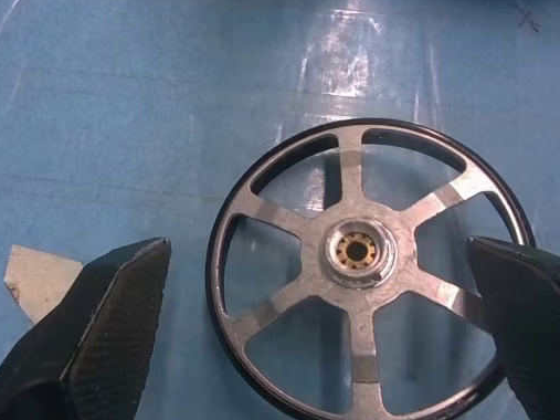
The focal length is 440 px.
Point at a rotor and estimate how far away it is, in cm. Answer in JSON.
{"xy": [367, 276], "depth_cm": 10.8}
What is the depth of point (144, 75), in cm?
15.6
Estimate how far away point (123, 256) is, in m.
0.084
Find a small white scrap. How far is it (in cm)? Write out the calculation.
Location: (40, 276)
Endpoints: (30, 320), (48, 253)
Size in pixels = √((48 - 30)² + (320 - 253)²) = 69 px
Real size ≈ 2.2 cm
Depth = focal length × real size / size in pixels = 440 × 2.2 / 69 = 14.0 cm
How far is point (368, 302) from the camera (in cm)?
10.8
